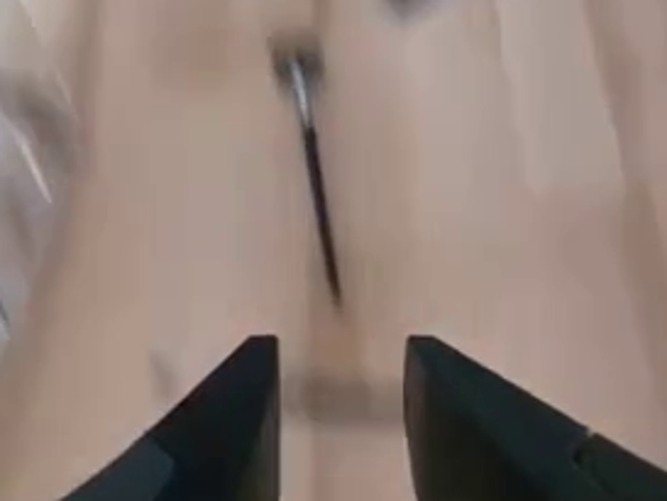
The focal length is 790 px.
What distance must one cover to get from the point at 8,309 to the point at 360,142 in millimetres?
174

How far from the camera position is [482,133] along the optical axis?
0.364m

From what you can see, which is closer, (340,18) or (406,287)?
(406,287)

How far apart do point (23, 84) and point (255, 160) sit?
0.144 meters

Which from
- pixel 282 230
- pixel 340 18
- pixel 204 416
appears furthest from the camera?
pixel 340 18

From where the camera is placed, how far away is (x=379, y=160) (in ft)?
1.183

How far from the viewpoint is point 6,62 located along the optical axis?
0.422m

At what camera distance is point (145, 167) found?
372 millimetres

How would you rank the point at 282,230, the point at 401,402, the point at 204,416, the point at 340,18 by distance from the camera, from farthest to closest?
the point at 340,18 > the point at 282,230 > the point at 401,402 > the point at 204,416

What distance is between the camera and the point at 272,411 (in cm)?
8.6

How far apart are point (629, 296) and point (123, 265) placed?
8.18 inches

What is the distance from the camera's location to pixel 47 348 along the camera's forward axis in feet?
1.058

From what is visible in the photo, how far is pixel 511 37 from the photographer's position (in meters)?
0.395

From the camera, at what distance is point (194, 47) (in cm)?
41.3

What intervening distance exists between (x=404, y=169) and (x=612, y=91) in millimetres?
104

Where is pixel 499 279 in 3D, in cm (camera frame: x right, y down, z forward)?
(6.6, 1.2, 32.2)

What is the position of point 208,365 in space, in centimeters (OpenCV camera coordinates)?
(-5.0, 4.6, 31.2)

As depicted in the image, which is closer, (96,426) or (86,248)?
(96,426)

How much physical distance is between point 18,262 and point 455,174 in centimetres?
19.9

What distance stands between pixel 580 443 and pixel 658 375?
0.241 meters

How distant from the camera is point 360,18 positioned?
41.3cm

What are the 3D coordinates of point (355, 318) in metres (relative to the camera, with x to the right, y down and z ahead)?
(0.008, 0.027, 0.319)
